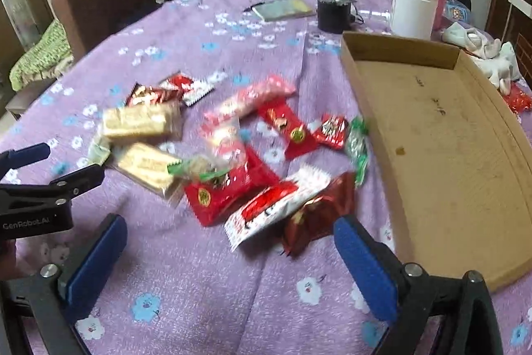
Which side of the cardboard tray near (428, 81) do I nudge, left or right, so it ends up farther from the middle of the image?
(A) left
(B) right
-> A
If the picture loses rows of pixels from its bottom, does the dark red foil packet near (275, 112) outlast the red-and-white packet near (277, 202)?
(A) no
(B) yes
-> B
